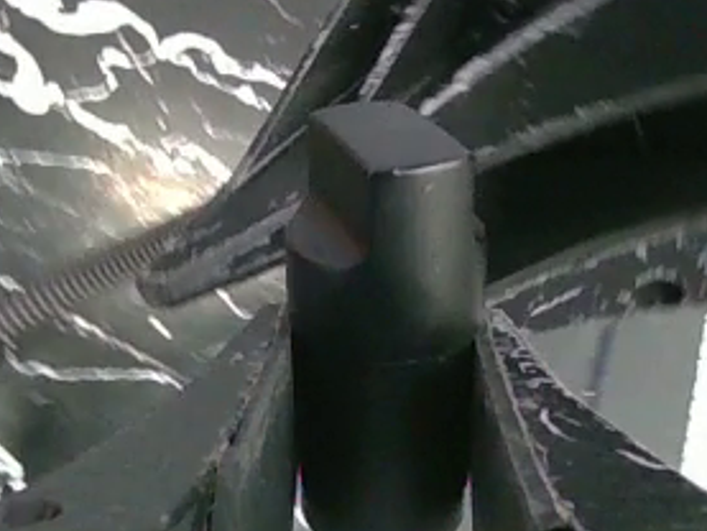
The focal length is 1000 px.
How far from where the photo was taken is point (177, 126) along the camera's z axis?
419 millimetres

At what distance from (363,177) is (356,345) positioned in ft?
0.068

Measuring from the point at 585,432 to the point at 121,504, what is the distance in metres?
0.045

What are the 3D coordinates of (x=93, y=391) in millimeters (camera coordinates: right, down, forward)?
(-95, 46, 370)

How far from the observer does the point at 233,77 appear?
0.439m

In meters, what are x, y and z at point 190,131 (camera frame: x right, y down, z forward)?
(-0.069, -0.057, 0.422)

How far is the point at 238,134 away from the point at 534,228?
28.1 centimetres

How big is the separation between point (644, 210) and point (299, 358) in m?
0.066

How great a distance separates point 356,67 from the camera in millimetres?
193

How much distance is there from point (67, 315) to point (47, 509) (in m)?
0.307

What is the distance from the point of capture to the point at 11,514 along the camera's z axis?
0.258 ft

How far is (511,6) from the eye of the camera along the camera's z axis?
0.554 ft

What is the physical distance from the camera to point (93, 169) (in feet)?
1.304

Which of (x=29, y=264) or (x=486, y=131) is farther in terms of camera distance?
(x=29, y=264)

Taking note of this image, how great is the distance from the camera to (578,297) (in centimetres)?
16.6

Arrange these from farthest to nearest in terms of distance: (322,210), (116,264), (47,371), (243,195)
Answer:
(116,264)
(47,371)
(243,195)
(322,210)

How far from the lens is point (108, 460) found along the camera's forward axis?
0.092 meters

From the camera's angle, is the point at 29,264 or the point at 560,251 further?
the point at 29,264

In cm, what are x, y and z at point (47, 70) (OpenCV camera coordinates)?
(-12.3, -7.9, 40.2)

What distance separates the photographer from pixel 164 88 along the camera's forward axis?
0.422m

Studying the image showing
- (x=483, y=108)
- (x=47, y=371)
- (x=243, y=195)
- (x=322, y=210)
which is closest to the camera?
(x=322, y=210)

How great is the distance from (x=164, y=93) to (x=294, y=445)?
312 millimetres

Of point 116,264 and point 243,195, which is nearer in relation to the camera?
point 243,195
